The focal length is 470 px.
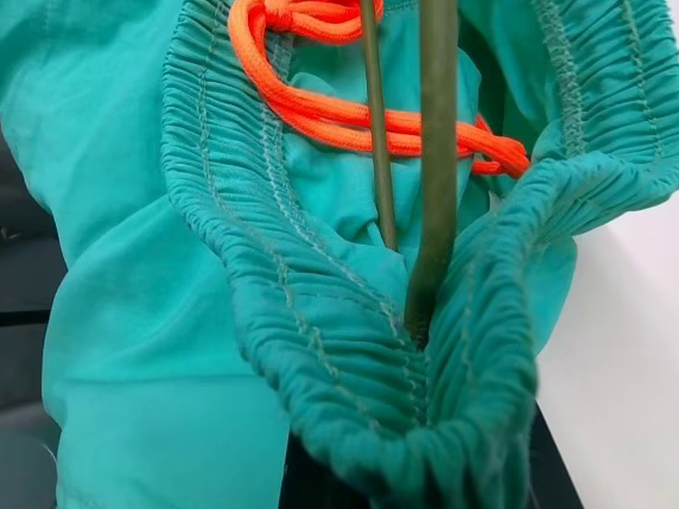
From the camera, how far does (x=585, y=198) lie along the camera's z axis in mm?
74

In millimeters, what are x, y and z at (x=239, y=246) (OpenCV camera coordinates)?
(-16, -1, 73)

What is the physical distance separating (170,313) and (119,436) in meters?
0.034

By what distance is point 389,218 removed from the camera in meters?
0.110

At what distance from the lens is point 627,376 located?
185 millimetres

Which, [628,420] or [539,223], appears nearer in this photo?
[539,223]

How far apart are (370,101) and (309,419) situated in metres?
0.082

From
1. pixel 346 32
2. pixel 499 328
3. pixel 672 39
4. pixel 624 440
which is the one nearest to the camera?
pixel 499 328

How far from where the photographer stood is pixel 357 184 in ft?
0.373

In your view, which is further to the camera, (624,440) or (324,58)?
(624,440)

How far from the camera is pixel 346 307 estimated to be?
68 mm

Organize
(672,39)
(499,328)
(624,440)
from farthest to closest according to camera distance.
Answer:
(624,440) → (672,39) → (499,328)

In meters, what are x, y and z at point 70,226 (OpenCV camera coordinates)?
(-0.084, -0.009, 0.146)

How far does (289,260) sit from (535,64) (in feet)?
0.264

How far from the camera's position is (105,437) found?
0.410ft

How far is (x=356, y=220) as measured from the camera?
0.110 m

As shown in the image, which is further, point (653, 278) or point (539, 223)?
point (653, 278)

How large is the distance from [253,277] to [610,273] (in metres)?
0.179

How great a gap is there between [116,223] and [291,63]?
0.230 ft

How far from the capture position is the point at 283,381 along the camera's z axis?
2.55 inches

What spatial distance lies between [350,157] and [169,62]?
0.166 ft

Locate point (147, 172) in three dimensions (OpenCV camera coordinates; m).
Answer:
(-0.055, -0.024, 0.135)

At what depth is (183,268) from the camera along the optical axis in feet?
0.429
